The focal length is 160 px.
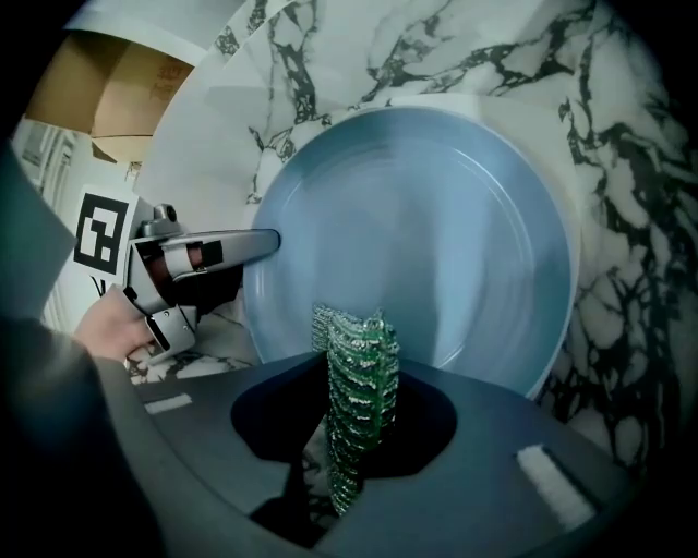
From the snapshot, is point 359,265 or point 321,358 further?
point 359,265

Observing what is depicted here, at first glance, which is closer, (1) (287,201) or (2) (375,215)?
(2) (375,215)

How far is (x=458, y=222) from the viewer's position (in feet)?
0.308

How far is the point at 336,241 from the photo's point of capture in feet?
0.457

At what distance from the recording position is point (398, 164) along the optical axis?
0.111 metres

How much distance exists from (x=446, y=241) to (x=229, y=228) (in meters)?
0.289

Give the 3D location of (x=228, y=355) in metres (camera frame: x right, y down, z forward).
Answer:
(-0.139, 0.094, 0.150)

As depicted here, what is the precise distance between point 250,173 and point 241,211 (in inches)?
2.64

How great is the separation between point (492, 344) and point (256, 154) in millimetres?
378

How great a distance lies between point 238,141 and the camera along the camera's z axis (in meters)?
0.188

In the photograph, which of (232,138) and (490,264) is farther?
(232,138)

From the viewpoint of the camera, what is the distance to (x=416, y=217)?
10.8 cm

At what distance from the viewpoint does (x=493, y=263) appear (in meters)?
0.082

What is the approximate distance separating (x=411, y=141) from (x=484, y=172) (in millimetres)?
57

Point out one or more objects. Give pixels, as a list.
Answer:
- green mesh scrubber (359, 398)

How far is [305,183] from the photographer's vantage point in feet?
0.488

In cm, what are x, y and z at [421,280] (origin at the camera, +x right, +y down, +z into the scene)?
(4.8, 0.5, 10.7)

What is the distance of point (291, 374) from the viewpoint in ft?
0.221
